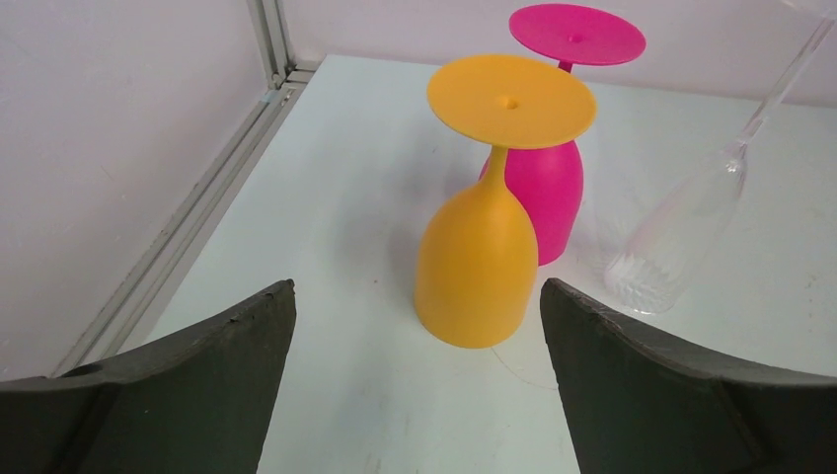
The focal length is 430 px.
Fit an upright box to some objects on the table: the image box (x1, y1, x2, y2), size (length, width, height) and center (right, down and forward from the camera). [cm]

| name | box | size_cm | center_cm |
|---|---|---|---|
| yellow wine glass | [414, 54, 596, 349] | [7.5, 7.1, 16.5] | [3.8, -0.5, 24.7] |

